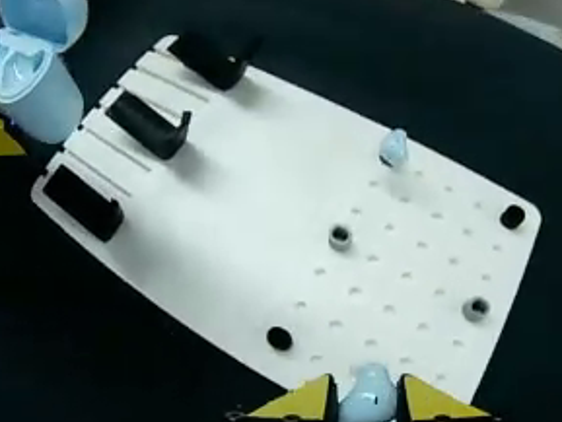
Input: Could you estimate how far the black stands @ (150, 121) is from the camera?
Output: 23.0 centimetres
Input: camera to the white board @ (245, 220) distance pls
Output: 22.7 centimetres
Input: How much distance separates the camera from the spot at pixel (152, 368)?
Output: 20.4 centimetres
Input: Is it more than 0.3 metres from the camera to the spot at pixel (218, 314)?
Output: No
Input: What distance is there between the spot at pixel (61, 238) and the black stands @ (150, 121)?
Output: 9.5 centimetres
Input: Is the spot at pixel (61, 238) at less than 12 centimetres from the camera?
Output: No
